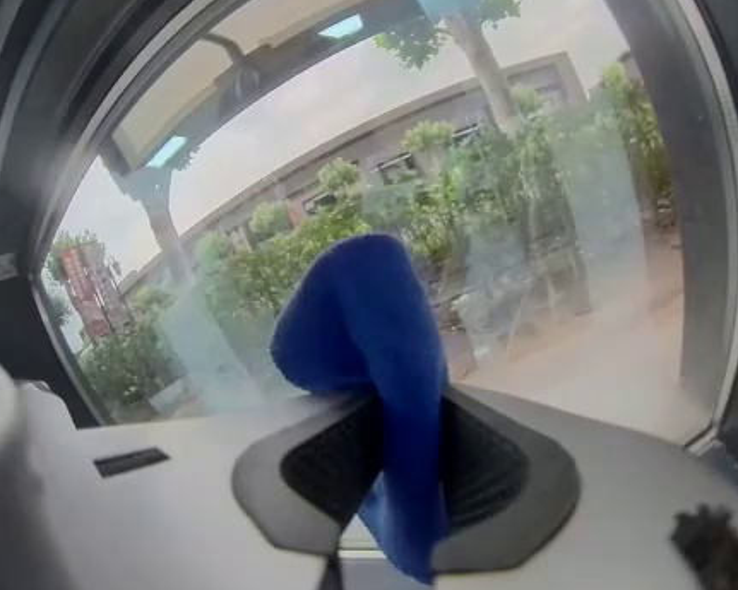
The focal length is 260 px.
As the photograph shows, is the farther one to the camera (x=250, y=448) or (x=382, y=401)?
(x=382, y=401)

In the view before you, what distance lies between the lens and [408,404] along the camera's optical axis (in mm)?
89

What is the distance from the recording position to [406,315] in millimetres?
96

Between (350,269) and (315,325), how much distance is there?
1.12 inches

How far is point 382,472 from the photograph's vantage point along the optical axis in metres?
0.103

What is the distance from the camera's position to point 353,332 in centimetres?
10.2

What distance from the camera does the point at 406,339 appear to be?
9.4cm

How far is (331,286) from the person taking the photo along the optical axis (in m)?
0.105

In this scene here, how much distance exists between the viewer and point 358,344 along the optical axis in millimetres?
101

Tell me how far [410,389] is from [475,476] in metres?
0.037

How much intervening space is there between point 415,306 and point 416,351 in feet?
0.054

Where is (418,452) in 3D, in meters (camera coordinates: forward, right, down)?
(0.090, 0.017, 0.059)

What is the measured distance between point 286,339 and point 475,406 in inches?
3.21

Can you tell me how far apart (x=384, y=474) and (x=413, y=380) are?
4.9cm

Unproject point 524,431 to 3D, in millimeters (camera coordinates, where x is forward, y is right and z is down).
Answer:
(61, 42, 40)

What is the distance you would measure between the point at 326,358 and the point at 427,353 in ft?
0.141

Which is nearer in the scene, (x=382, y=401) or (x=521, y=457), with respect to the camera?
(x=521, y=457)

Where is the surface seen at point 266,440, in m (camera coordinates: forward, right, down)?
(0.068, -0.029, 0.041)

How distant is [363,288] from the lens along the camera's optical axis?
100 mm

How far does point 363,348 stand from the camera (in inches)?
3.92
